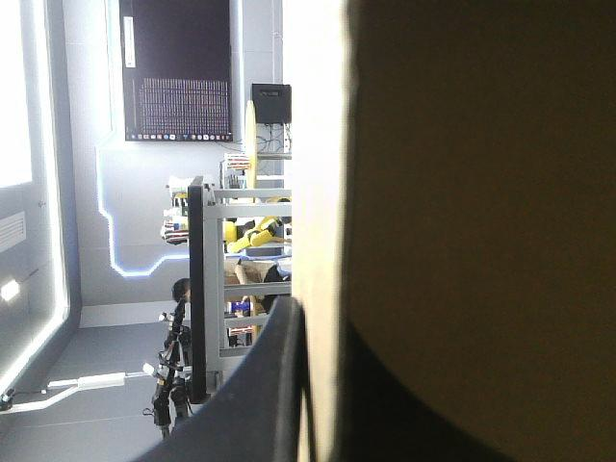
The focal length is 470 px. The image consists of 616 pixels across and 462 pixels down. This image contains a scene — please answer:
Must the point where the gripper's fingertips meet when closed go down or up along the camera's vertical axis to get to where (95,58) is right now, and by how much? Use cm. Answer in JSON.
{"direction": "up", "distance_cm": 178.4}

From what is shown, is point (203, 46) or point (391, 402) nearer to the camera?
point (391, 402)

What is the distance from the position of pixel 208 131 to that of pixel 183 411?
371.0 centimetres

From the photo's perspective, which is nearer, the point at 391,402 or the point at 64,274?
the point at 391,402

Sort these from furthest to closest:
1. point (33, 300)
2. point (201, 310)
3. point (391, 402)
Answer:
point (33, 300) → point (201, 310) → point (391, 402)

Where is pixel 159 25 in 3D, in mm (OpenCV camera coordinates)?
(-1727, -2171, 5720)

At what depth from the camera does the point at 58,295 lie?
547.9 cm

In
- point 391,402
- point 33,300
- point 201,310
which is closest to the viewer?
point 391,402

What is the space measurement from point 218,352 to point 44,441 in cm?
274.1

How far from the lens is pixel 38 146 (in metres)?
5.21

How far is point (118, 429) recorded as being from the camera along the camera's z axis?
14.001 feet

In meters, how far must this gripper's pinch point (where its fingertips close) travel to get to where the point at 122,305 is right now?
6.46

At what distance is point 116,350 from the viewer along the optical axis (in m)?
5.28

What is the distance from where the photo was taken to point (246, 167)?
5903 millimetres

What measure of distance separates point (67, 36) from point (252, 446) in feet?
21.22

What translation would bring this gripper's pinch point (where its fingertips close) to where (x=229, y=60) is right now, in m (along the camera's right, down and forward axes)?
(-0.921, -1.848, 5.764)

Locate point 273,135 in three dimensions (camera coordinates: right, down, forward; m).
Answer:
(-0.390, -0.925, 6.089)

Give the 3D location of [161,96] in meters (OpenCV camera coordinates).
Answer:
(-1.737, -1.346, 5.809)

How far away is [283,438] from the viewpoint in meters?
0.06

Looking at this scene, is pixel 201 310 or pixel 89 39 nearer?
pixel 201 310

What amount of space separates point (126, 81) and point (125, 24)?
0.65m

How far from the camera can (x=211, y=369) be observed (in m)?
2.54

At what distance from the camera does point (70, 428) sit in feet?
14.08

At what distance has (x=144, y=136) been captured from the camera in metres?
5.84

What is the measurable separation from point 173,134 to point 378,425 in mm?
6111

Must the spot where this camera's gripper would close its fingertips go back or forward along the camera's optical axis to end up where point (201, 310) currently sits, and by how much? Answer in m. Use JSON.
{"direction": "forward", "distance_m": 2.340}

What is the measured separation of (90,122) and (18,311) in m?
2.27
